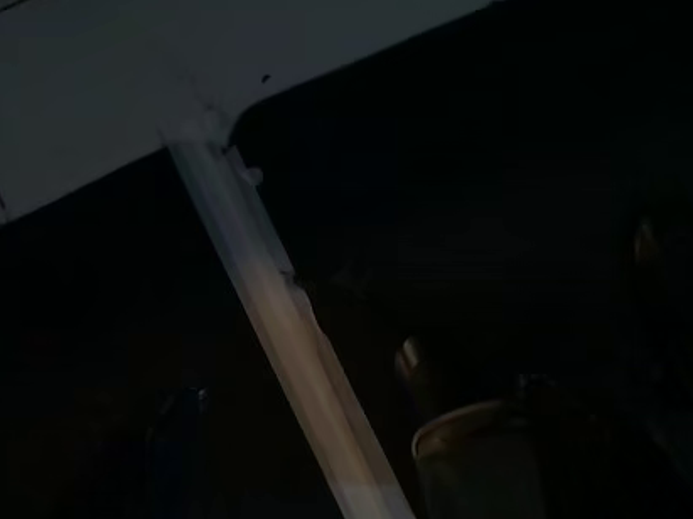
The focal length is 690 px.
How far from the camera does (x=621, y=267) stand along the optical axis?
64.7cm

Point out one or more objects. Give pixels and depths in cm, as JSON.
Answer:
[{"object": "pale table leg", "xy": [307, 390], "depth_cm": 63.3}]

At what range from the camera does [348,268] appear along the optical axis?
0.641m

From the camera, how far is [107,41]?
2.151ft

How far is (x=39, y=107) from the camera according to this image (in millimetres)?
656

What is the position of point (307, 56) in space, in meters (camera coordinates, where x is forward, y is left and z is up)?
(0.650, 0.037, 0.187)

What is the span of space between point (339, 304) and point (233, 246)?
11.2 cm

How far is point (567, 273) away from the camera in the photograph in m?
0.646

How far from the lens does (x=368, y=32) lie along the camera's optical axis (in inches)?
25.65

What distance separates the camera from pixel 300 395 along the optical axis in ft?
2.077

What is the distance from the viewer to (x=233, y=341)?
25.05 inches

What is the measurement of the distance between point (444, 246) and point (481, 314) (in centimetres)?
7.1

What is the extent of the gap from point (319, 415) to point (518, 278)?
0.728 feet

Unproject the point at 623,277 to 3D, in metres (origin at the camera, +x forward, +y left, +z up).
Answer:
(0.646, -0.251, -0.017)

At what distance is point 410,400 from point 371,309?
0.300ft
